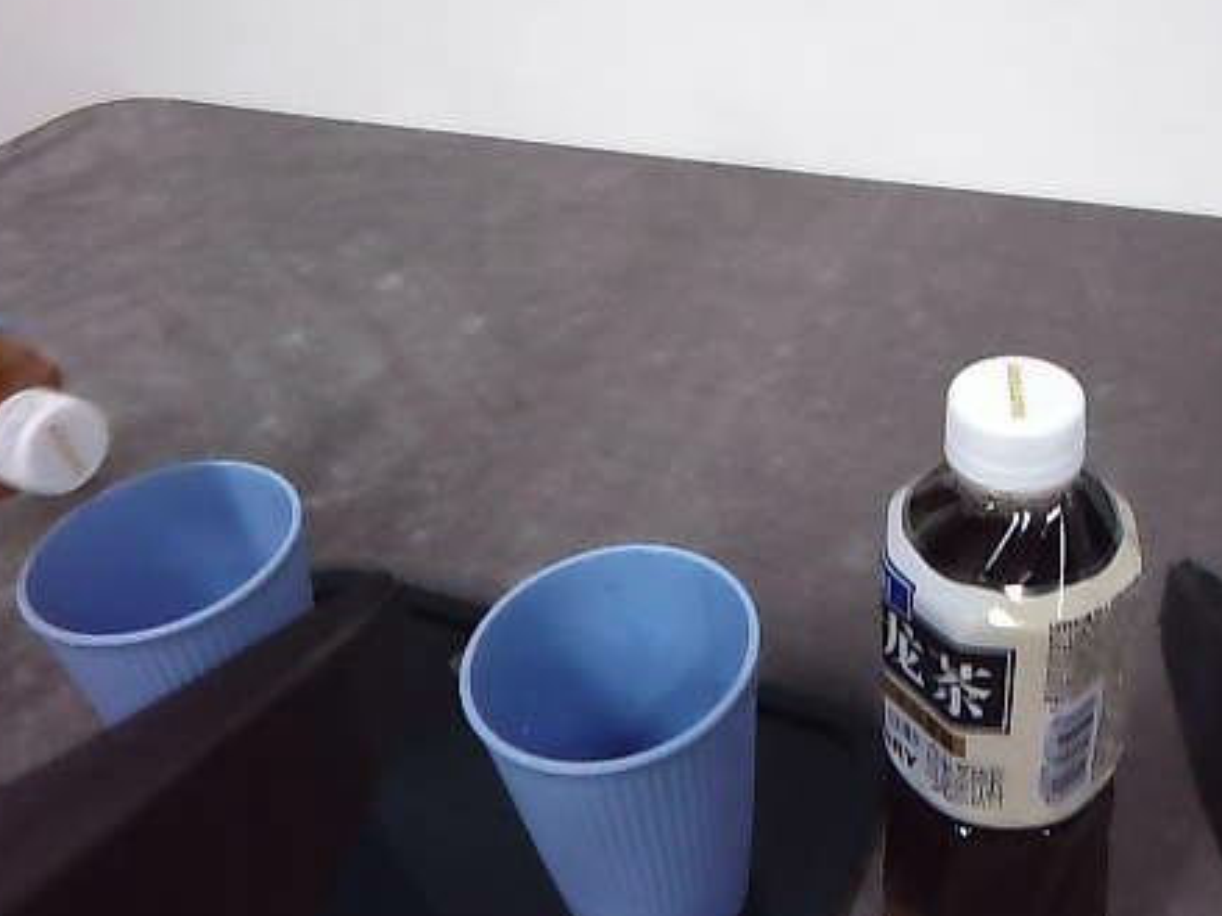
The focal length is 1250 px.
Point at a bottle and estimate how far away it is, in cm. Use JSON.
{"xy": [1011, 547], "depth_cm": 27.8}
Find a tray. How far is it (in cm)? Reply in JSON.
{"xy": [441, 889], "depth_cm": 40.8}
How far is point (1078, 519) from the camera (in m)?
0.283
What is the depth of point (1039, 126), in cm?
75.6
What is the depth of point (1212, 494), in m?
0.545
